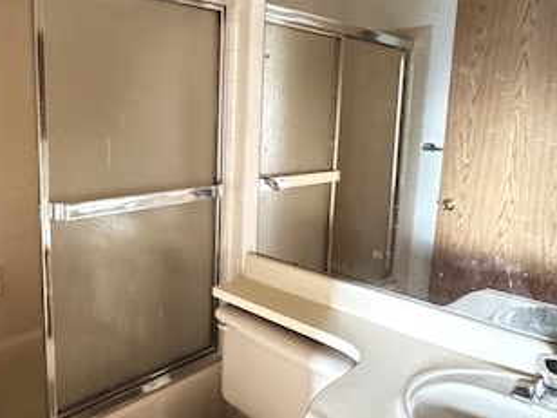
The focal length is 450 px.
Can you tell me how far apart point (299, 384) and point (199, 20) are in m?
1.35

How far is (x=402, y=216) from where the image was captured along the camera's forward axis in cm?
159

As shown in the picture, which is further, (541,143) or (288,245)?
(288,245)

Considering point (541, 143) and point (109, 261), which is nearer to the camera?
point (541, 143)

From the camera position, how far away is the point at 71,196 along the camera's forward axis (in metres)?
1.46

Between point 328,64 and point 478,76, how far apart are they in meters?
0.53

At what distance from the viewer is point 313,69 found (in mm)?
1755

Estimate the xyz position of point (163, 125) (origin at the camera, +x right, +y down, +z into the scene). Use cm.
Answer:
(-46, -33, 169)

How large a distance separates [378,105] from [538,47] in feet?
1.56

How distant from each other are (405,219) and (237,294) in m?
0.60

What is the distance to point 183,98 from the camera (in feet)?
5.65

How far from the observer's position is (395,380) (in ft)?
3.61

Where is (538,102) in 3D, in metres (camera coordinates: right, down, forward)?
(0.64, -0.28, 1.31)

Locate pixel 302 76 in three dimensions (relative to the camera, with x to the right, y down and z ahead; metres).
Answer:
(0.07, -0.52, 1.76)

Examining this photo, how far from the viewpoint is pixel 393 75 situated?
158 centimetres

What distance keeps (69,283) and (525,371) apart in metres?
1.35

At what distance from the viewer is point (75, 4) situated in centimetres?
135

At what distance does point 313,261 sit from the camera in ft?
5.59

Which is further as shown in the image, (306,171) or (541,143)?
(306,171)

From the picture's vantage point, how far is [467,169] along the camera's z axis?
147 cm

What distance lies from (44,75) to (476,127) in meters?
1.34
